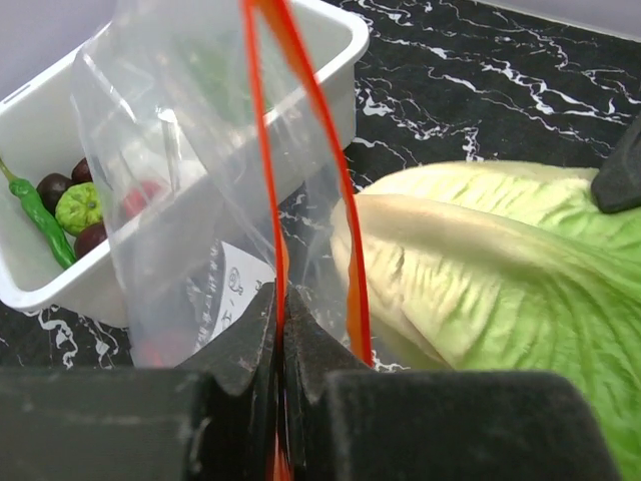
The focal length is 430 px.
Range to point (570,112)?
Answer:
50.6 cm
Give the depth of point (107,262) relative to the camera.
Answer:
36.2 cm
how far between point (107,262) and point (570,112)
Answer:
51.2 cm
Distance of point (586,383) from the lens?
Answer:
13.5 cm
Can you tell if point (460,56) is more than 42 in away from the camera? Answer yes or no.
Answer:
No
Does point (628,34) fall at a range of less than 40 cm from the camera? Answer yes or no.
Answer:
No
